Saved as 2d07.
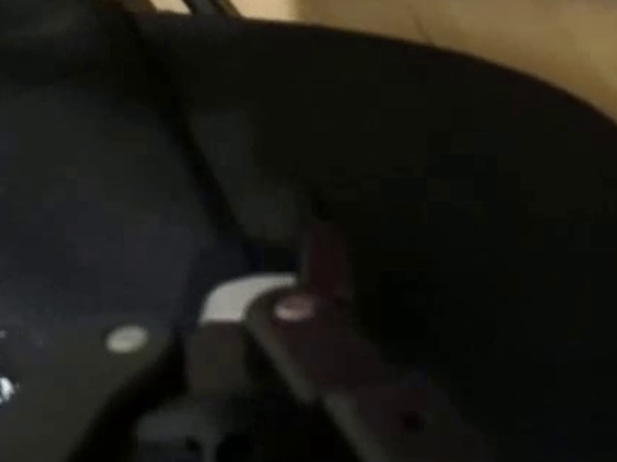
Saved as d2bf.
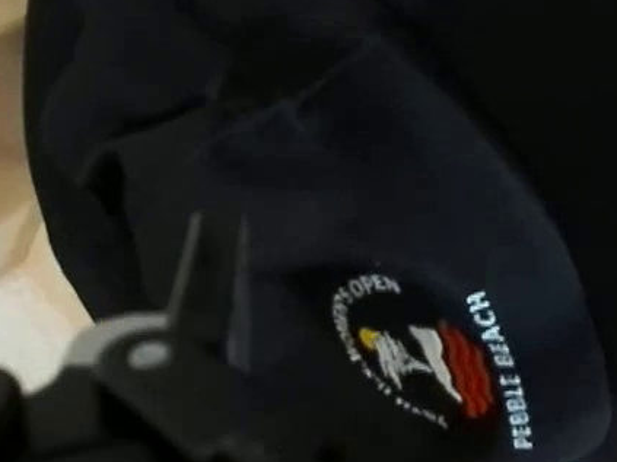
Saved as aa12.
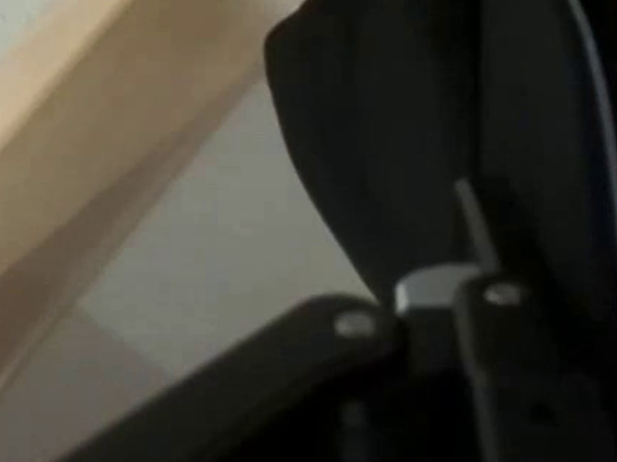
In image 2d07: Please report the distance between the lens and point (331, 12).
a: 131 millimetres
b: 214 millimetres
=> b
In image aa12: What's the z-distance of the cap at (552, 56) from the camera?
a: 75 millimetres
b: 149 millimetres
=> b
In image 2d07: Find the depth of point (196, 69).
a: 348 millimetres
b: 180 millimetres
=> b
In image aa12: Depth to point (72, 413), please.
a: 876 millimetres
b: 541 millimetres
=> b
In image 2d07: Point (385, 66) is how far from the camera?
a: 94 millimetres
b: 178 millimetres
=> b
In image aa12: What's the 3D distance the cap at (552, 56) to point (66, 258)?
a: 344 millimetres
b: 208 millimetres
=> a
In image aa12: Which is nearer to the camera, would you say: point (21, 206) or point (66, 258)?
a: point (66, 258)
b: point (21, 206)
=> b
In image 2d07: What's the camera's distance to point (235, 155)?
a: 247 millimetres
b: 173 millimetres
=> b
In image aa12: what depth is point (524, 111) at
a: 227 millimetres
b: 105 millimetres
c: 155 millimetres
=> c
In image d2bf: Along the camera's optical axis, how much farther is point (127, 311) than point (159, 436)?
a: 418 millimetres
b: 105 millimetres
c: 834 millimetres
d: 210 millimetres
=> d
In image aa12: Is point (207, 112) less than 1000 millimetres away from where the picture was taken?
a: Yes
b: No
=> a
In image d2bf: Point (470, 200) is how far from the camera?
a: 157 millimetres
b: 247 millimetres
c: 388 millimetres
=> b
